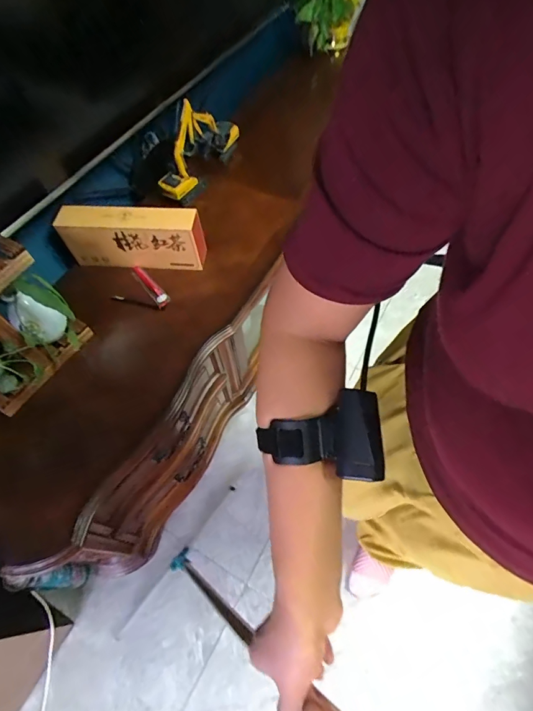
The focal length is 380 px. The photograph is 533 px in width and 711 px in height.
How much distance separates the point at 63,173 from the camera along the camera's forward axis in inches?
36.95

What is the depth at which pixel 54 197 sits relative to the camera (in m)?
0.861

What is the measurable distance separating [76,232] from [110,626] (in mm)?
1053

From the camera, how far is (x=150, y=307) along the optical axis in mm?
986

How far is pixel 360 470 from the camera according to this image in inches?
11.21

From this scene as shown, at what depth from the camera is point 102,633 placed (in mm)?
1043

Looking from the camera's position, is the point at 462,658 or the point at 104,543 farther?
the point at 462,658

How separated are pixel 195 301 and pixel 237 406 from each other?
0.401 m

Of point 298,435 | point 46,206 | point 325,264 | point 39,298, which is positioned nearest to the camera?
point 325,264

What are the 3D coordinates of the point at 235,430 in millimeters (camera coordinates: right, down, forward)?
(-104, 248, 1261)

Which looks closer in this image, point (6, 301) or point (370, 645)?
point (6, 301)

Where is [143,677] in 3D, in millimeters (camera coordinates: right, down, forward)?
(-322, 845, 998)

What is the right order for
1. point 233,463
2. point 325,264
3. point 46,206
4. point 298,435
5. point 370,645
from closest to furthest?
point 325,264 < point 298,435 < point 46,206 < point 370,645 < point 233,463

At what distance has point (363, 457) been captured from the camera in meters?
0.287

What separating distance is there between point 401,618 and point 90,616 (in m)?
0.854

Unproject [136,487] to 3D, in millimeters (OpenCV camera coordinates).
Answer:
(-316, 320, 922)

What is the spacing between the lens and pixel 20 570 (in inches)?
26.36

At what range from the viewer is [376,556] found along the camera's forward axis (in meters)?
1.040

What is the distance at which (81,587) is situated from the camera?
3.576 feet

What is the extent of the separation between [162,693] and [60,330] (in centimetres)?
95.6

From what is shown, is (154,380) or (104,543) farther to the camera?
(154,380)

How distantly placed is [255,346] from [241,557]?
2.069 feet

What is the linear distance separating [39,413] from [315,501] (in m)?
0.836
